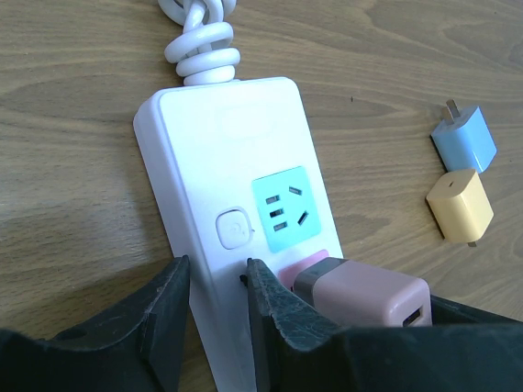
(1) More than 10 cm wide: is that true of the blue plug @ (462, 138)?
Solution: no
